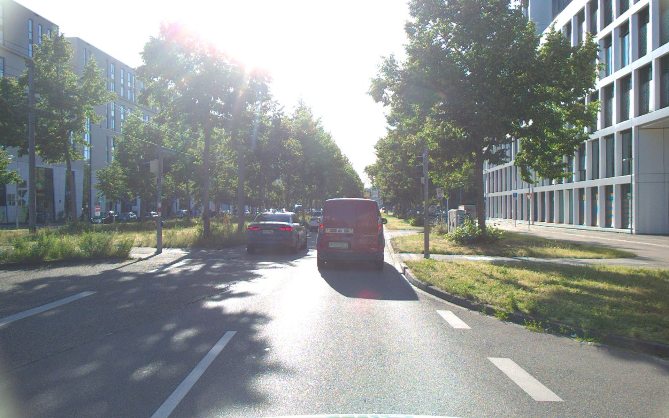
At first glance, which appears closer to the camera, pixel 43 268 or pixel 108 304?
pixel 108 304

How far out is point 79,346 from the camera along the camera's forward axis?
6.20 meters

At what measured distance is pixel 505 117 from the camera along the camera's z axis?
19.1 m

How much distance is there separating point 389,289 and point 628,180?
3115 cm

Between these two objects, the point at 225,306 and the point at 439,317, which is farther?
the point at 225,306

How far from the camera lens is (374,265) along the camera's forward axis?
1529cm

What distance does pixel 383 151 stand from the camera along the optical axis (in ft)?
169

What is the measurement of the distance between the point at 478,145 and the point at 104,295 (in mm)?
15727

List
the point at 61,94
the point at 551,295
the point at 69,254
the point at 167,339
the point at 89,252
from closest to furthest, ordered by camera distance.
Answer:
the point at 167,339
the point at 551,295
the point at 69,254
the point at 89,252
the point at 61,94

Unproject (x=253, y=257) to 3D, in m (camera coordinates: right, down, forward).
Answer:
(-2.71, 1.55, 17.67)

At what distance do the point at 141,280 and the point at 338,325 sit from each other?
594 cm

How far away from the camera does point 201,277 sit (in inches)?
490

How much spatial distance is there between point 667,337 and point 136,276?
9981 mm

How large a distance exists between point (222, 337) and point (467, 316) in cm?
376

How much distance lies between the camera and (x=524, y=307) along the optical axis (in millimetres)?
8629

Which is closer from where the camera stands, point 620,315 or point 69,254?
point 620,315

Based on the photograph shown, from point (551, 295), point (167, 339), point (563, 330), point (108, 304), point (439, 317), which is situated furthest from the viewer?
point (551, 295)

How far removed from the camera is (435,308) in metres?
8.97

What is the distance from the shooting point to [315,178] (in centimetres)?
6150

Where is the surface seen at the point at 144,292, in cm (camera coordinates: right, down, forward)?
(-354, 151, 1022)

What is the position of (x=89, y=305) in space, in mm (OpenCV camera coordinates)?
(-3913, 1491, 8800)

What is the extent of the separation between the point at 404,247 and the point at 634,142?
22861mm

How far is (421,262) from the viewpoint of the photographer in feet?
49.3
